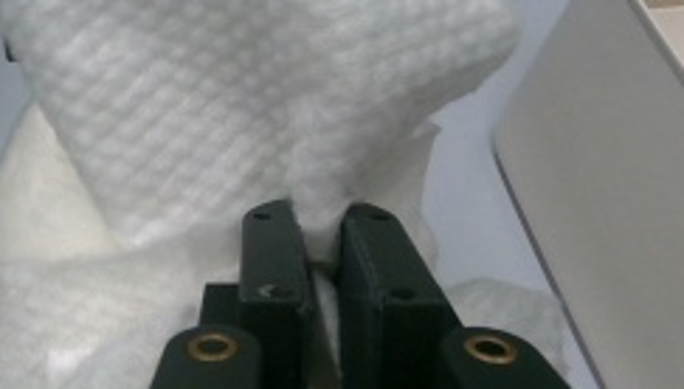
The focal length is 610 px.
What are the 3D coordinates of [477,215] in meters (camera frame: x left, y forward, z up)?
(-0.079, 0.383, -0.013)

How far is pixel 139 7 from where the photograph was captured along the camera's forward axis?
10.0cm

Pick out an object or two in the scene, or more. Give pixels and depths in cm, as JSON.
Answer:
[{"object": "white wipe", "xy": [249, 49], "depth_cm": 10.6}]

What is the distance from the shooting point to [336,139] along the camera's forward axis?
4.26 inches

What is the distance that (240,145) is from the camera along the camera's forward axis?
0.387 feet

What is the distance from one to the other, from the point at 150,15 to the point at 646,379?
0.958 feet

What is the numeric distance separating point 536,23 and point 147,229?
0.427 metres

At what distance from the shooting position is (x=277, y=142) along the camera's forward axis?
0.383ft

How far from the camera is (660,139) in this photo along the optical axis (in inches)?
10.68

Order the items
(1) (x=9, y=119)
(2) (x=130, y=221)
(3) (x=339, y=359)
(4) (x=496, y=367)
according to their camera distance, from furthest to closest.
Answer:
(1) (x=9, y=119), (2) (x=130, y=221), (3) (x=339, y=359), (4) (x=496, y=367)

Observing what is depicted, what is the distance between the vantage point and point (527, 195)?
1.223 feet

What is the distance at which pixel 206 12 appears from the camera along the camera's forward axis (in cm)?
10.2

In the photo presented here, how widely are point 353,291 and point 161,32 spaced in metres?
0.055

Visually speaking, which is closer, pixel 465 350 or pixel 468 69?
pixel 465 350

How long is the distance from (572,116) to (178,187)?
0.837 feet

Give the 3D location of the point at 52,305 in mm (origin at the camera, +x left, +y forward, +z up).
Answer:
(58, 116, -22)

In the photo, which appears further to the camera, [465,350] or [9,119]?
[9,119]

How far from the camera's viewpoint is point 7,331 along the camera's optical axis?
0.373ft
